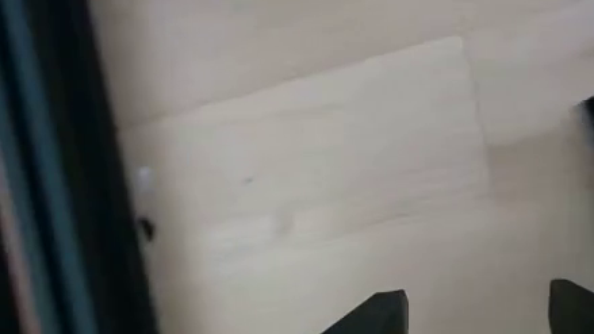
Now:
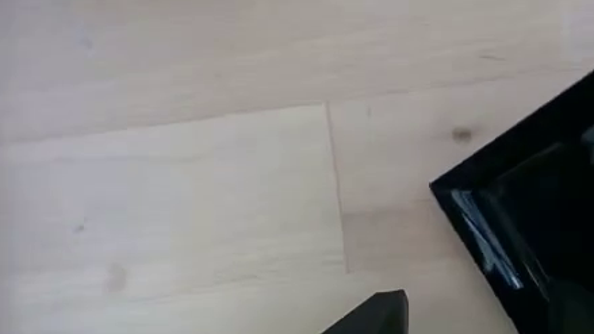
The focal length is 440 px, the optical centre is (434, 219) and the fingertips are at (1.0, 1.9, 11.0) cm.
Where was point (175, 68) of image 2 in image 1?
[315, 18]
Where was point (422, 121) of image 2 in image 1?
[566, 40]
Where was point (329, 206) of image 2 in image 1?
[472, 139]
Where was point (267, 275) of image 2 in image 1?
[415, 212]
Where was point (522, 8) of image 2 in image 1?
out of view
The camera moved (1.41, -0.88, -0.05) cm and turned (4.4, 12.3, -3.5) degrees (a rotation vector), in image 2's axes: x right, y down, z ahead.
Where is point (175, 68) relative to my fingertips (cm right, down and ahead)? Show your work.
Match in image 1: (315, 18)
Lens distortion: small
Corrected for the turn = (315, 18) rotated by (-4.4, -12.3, 3.5) degrees = (224, 33)
Shift in x = 224 - 175 = 49 px
Pixels from centre = 224 - 434 = -210 px
Depth = (focal length × move right - pixels from centre × move ahead) / shift = (440 × 1.41 - (-210) × (-0.05)) / 49 = (620.4 - 10.5) / 49 = 609.9 / 49 = 12.4 cm
Right of the camera = (x - centre x) × depth / focal length = (175 - 434) × 12.4 / 440 = -7.3 cm
Down from the camera = (y - centre y) × depth / focal length = (68 - 219) × 12.4 / 440 = -4.3 cm
From the fingertips = (right, down, depth) - fingertips = (-7.3, -4.3, 12.4) - (1.0, 1.9, 11.0) = (-8.3, -6.2, 1.4) cm
Between the fingers? no
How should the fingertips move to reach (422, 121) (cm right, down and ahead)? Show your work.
Match in image 1: (566, 40)
Lens distortion: small
Corrected for the turn = (566, 40) rotated by (-4.4, -12.3, 3.5) degrees = (475, 90)
Shift in x = 475 - 422 = 53 px
Pixels from centre = 475 - 434 = 41 px
Depth = (focal length × move right - pixels from centre × move ahead) / shift = (440 × 1.41 - 41 × (-0.05)) / 53 = (620.4 - (-2.05)) / 53 = 622.45 / 53 = 11.7 cm
Right of the camera = (x - centre x) × depth / focal length = (422 - 434) × 11.7 / 440 = -0.3 cm
Down from the camera = (y - centre y) × depth / focal length = (121 - 219) × 11.7 / 440 = -2.6 cm
From the fingertips = (right, down, depth) - fingertips = (-0.3, -2.6, 11.7) - (1.0, 1.9, 11.0) = (-1.3, -4.5, 0.7) cm
Between the fingers? no
